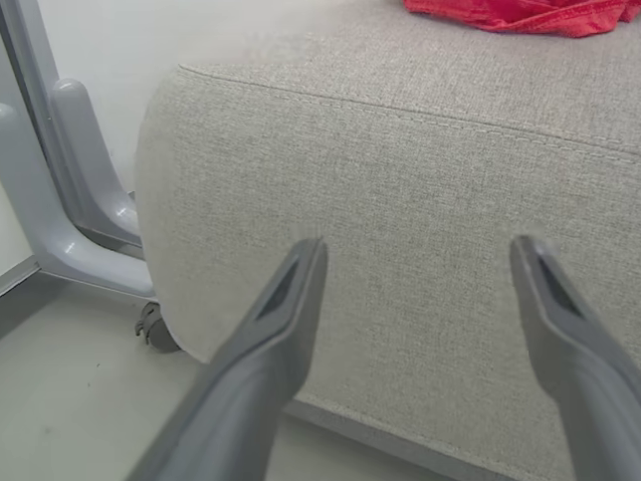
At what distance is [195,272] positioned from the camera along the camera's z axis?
35.4 cm

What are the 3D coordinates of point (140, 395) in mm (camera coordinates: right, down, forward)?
(-174, 155, 544)

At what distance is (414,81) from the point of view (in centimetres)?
25.1

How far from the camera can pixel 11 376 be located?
1.894 ft

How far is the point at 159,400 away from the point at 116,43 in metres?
0.41

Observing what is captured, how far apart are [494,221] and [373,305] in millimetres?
90

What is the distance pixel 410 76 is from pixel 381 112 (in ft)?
0.09

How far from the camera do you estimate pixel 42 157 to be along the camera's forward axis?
1.938 feet

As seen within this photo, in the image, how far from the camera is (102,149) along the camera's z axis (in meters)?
0.64

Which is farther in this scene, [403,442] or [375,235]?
[403,442]

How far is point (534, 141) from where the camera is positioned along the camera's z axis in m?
0.21

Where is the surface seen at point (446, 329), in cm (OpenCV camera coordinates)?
(6.9, 4.9, 26.1)

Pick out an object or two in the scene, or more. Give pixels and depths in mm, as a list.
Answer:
- grey metal frame leg [45, 190]: 598 mm

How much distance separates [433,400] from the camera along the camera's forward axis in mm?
296

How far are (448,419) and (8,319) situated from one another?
55.6 centimetres

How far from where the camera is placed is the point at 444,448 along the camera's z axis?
1.048ft

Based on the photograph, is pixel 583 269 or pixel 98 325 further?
pixel 98 325

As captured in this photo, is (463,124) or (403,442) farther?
(403,442)
